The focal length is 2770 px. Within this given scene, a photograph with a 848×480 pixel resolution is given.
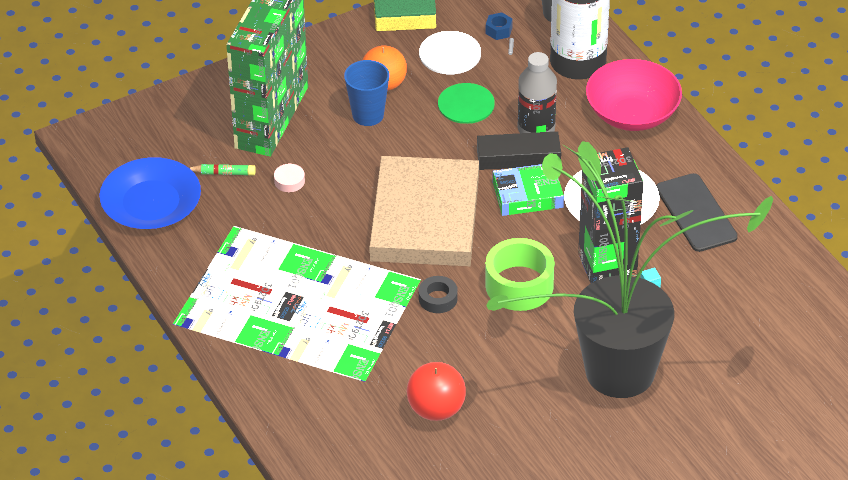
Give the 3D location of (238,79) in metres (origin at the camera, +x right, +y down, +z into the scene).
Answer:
(-0.273, -0.237, 4.083)

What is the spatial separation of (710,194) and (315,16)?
157.2cm

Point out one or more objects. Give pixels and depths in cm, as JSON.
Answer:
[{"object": "marker", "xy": [224, 169], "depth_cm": 414.2}, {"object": "phone", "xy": [704, 208], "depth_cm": 408.4}]

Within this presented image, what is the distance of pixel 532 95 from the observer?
13.562 feet

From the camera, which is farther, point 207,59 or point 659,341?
point 207,59

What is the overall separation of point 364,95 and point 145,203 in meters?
0.37

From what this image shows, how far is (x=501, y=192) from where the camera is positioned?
13.405 feet

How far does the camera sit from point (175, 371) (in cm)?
484.5

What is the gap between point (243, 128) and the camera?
415.4cm

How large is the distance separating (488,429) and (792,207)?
146.9 cm

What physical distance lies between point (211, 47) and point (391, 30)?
112.0 cm

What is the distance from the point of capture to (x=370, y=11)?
4.41 m

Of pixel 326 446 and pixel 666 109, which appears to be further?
pixel 666 109

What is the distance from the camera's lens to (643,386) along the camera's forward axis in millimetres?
3834

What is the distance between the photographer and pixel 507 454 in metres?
3.77

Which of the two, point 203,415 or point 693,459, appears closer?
point 693,459

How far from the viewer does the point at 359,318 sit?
12.954 ft

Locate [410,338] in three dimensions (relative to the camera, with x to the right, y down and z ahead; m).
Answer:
(-0.019, 0.139, 3.921)
